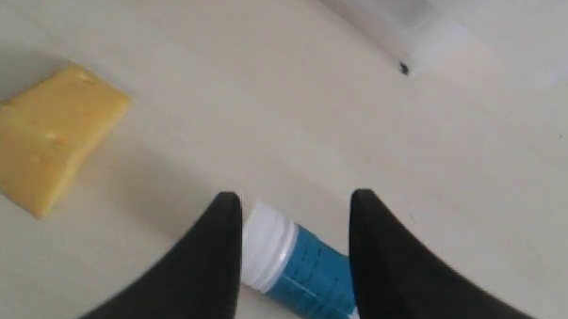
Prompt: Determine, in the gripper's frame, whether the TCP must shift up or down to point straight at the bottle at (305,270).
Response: down

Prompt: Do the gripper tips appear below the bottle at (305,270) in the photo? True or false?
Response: false

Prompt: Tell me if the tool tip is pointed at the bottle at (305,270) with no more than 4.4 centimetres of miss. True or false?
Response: false

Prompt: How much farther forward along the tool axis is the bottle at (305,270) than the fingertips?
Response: 7.6 centimetres

